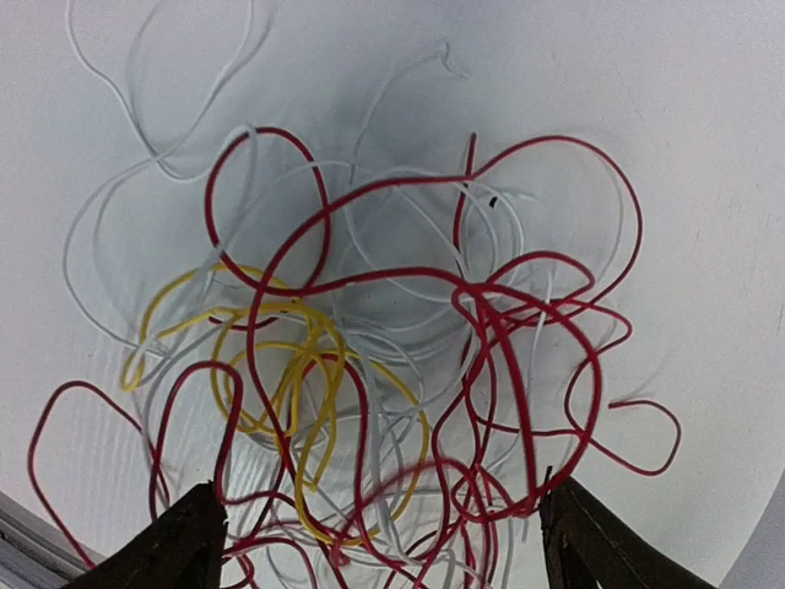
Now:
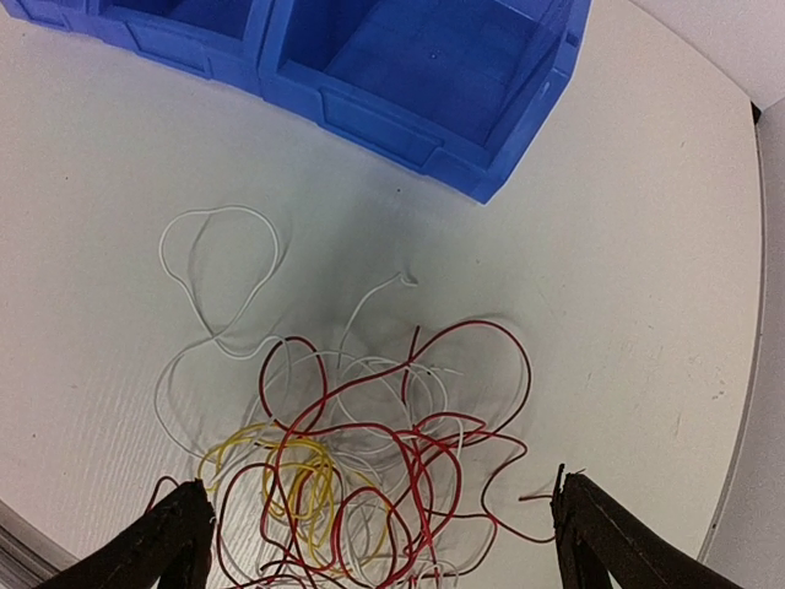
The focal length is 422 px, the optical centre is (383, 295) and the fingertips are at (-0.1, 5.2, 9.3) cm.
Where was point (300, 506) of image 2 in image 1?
[294, 418]
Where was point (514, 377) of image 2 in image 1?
[614, 220]
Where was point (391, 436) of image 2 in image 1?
[436, 303]
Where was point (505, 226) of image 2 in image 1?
[592, 9]
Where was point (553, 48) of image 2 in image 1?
out of view
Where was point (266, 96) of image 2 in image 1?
out of view
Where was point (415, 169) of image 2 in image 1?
out of view
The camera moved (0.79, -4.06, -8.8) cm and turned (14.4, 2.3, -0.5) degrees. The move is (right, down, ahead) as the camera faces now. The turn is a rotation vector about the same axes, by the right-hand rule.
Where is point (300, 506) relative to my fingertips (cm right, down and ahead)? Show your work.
Same point in image 1: (294, 418)
Lens distortion: too large to triangulate
Estimated depth ≈ 21.8 cm
Right of the camera ≈ -4.8 cm
Down from the camera ≈ 12.1 cm
From the fingertips = (right, down, depth) − fingertips = (-4.8, 12.1, 21.8) − (-0.1, 5.2, 9.3) = (-4.7, 6.9, 12.5) cm
Would closing now pinch that exact spot? no
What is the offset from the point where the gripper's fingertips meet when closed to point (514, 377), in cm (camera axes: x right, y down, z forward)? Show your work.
Same point in image 1: (614, 220)
Lens distortion: too large to triangulate
Estimated depth ≈ 25.2 cm
Right of the camera ≈ 8.2 cm
Down from the camera ≈ 5.1 cm
From the fingertips = (right, down, depth) − fingertips = (8.2, 5.1, 25.2) − (-0.1, 5.2, 9.3) = (8.3, -0.1, 15.9) cm
Would closing now pinch that exact spot? no
